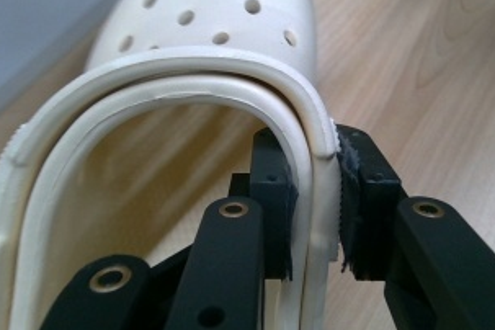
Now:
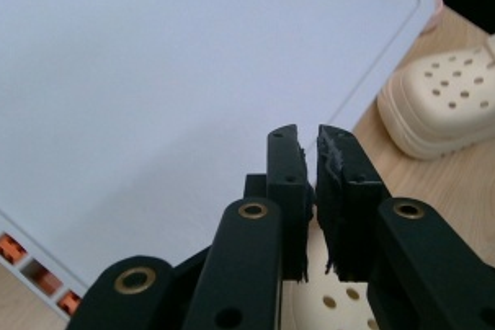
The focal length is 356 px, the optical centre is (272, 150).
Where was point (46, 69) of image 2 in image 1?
out of view
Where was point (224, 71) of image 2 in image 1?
out of view
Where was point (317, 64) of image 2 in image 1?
out of view
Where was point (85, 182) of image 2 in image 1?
out of view
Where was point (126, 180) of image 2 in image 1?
out of view
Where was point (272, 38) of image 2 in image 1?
out of view
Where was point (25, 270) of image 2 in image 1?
out of view
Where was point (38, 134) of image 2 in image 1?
out of view
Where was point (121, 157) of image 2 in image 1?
out of view
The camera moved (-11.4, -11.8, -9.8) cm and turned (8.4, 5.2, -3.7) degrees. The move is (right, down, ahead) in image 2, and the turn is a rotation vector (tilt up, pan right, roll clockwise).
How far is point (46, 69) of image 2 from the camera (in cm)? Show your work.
In image 1: out of view, so can't triangulate
Estimated depth ≈ 13.7 cm
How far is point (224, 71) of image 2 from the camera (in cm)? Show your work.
In image 1: out of view, so can't triangulate
Estimated depth ≈ 15.7 cm
